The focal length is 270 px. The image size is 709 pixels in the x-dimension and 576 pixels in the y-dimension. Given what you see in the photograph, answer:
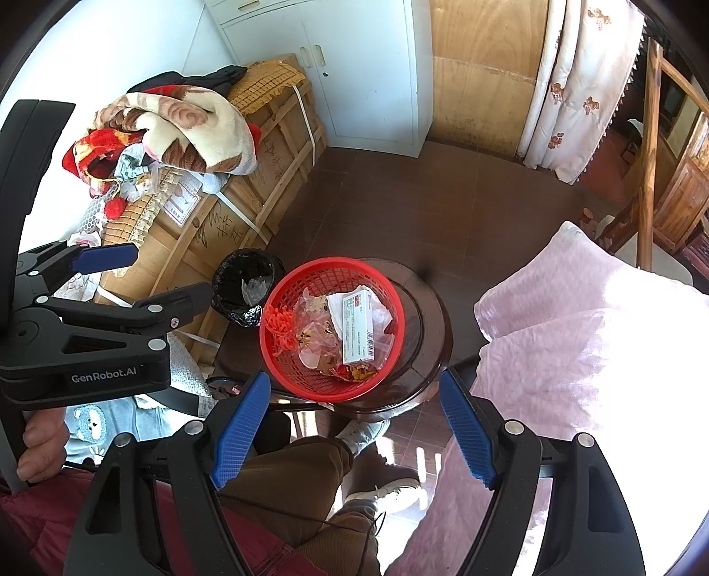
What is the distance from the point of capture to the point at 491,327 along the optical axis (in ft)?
1.212

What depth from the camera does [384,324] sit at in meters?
0.406

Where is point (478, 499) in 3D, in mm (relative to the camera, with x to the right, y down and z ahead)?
(107, 174, 175)

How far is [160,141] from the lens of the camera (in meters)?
0.440

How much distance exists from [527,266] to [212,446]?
348 millimetres

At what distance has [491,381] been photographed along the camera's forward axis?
0.256 meters

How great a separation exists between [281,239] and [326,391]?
0.919 meters

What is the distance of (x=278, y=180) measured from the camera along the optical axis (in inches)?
40.83

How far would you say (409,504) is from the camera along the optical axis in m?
0.716

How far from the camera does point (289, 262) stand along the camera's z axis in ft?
3.647

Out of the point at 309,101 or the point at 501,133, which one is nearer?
the point at 309,101

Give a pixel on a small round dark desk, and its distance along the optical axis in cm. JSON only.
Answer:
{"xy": [425, 319], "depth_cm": 54.8}

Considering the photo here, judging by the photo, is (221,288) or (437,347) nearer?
(437,347)

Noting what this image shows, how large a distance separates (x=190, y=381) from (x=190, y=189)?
575 mm

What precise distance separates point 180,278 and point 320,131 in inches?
37.62

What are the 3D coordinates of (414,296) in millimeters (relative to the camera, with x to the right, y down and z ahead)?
(123, -10, 566)

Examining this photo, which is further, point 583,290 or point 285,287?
point 285,287

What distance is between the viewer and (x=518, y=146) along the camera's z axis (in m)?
1.196
